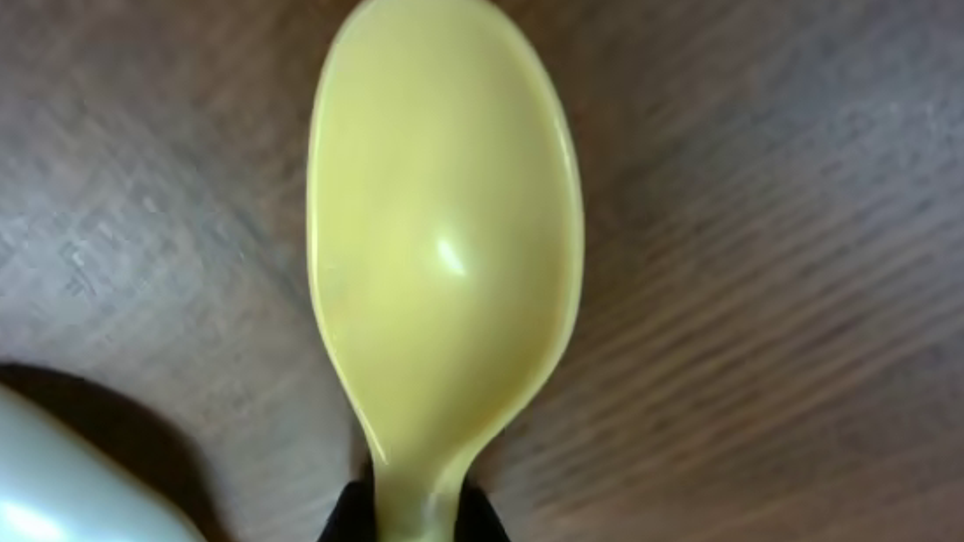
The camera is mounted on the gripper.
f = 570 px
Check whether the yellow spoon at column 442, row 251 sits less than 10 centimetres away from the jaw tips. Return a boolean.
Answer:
True
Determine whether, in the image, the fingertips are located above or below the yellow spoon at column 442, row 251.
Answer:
Below
